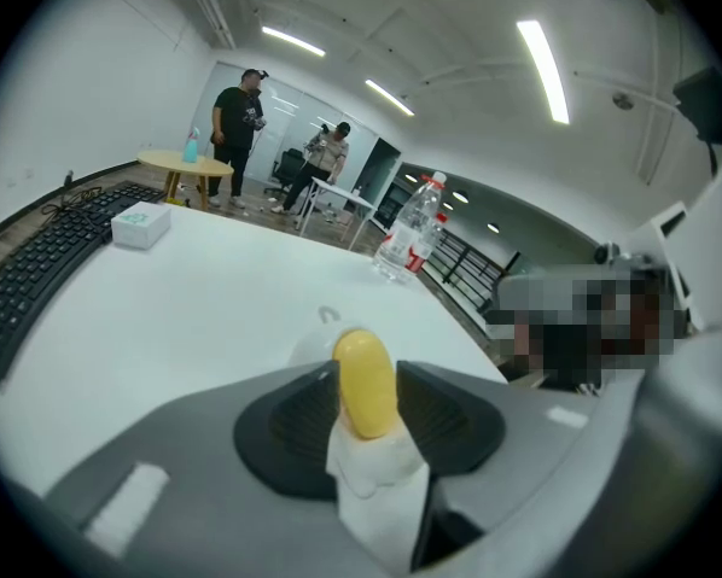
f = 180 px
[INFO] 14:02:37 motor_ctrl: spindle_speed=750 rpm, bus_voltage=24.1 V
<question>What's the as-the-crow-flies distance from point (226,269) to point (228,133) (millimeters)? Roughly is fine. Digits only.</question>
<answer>2395</answer>
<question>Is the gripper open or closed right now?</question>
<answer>The gripper is partly closed, with its jaws around a yellow and white object.</answer>
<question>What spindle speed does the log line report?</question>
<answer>The log line reports a spindle speed of 750 rpm.</answer>
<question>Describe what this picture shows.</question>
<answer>A gripper holds a yellow and white object over a white table with a keyboard, a small white box and plastic bottles, while two people stand by tables in the room behind.</answer>
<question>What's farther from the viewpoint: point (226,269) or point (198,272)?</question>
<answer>point (226,269)</answer>
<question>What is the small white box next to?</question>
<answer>The black keyboard</answer>
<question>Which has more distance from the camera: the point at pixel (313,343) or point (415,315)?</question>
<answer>point (415,315)</answer>
